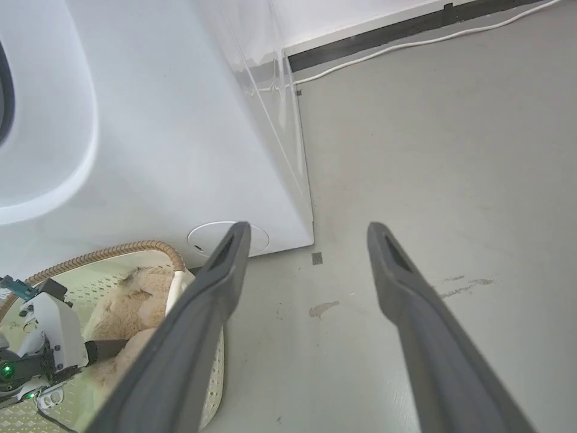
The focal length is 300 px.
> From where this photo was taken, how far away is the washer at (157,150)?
27 cm
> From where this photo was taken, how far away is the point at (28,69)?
23 cm
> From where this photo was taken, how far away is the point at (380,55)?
70 cm
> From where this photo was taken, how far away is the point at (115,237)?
39 cm
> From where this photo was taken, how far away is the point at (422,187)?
49 cm
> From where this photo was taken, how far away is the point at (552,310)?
34 cm
